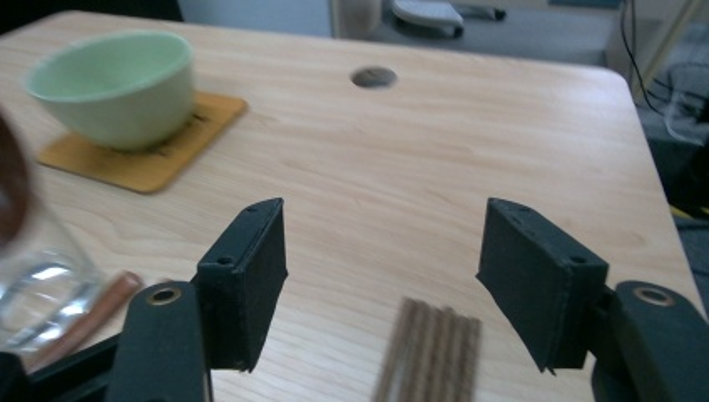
**Question:** The spot at pixel (19,19) is further than the square orange-brown coaster at pixel (166,164) by how much? Reply in plain English.
**Answer:** Depth-wise, the spot at pixel (19,19) exceeds the square orange-brown coaster at pixel (166,164) by 36.0in.

**Question:** what is distance between the square orange-brown coaster at pixel (166,164) and the dark ribbed wooden mat at pixel (433,352)
Reply in plain English.
**Answer:** The Euclidean distance from the square orange-brown coaster at pixel (166,164) to the dark ribbed wooden mat at pixel (433,352) measures 9.8in.

**Question:** camera to the spot at pixel (358,332) distance pls
Reply in plain English.
**Answer:** The depth at the spot at pixel (358,332) is 7.7in.

**Question:** Please determine whether the dark ribbed wooden mat at pixel (433,352) is closer to the camera than the spot at pixel (52,134). Reply YES or NO.
**Answer:** YES

**Question:** Distance, the spot at pixel (626,252) to the spot at pixel (52,134)? Reply in plain English.
**Answer:** A string stretched from the spot at pixel (626,252) to the spot at pixel (52,134) would measure 18.9in.

**Question:** Checking: how far is the spot at pixel (122,156) from my camera right now? Reply in plain English.
**Answer:** The camera is separated from the spot at pixel (122,156) by 12.0in.

**Question:** What's the distance between the spot at pixel (656,124) and the spot at pixel (122,156)? Reply in plain English.
**Answer:** The spot at pixel (656,124) and the spot at pixel (122,156) sit about 63.3in from each other.

**Question:** I'd like the distance from the camera to the spot at pixel (626,252). Reply in plain English.
**Answer:** From the viewpoint of this photo, the spot at pixel (626,252) is 8.8in away.

